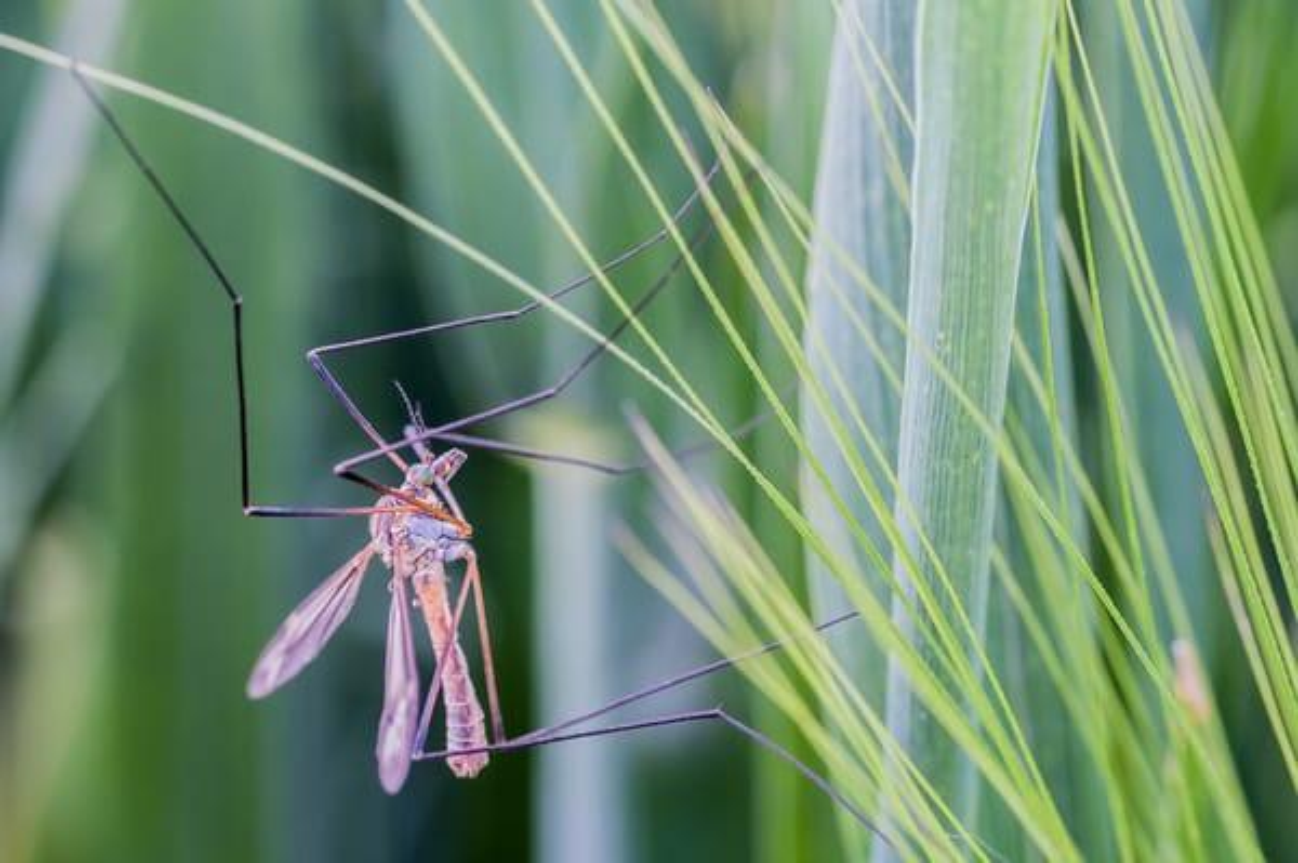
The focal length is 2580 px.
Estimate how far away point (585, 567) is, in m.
0.159
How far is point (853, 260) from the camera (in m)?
0.118
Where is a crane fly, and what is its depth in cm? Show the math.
Pixel: (435, 535)
Edge pixels: (1, 35), (883, 840)
Apparent size = √((883 − 1)² + (840 − 35)²) = 1194 px
Real size ≈ 6.6 cm
Distance = focal length × real size ÷ apparent size = 2580 × 6.6 ÷ 1194 = 14.3 cm
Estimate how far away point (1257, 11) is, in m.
0.141
